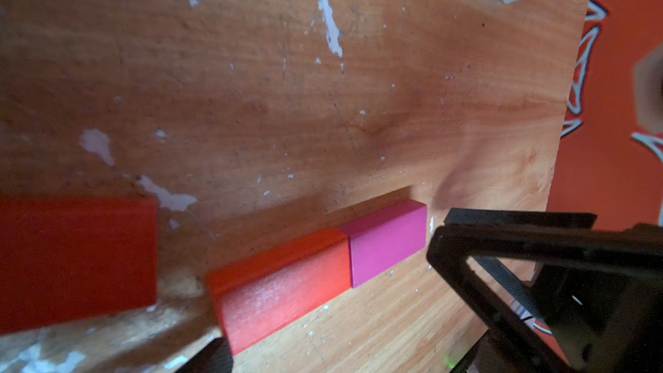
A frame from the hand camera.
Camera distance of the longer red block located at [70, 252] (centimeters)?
Roughly 6.3 cm
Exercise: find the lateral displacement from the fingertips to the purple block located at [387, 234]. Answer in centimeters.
1.9 cm right
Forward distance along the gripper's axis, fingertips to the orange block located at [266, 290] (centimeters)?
Roughly 1.1 cm
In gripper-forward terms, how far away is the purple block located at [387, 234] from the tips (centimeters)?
Roughly 5.3 cm
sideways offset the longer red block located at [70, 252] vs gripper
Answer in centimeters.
7.0 cm left
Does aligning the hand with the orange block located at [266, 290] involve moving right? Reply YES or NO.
NO
